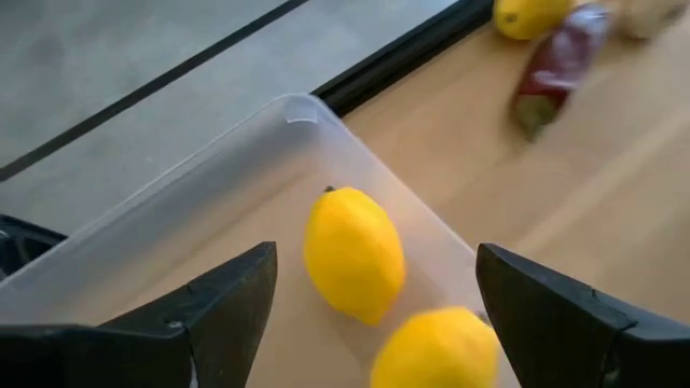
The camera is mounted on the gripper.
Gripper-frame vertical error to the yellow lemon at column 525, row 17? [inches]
Up 3.7 in.
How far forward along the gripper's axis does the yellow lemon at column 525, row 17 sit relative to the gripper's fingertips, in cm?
19.2 cm.
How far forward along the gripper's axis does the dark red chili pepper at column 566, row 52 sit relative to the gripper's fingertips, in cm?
15.7 cm.
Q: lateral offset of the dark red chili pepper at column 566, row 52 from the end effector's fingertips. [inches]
Right 5.4 in.
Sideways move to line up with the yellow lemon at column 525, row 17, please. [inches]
Right 4.8 in.
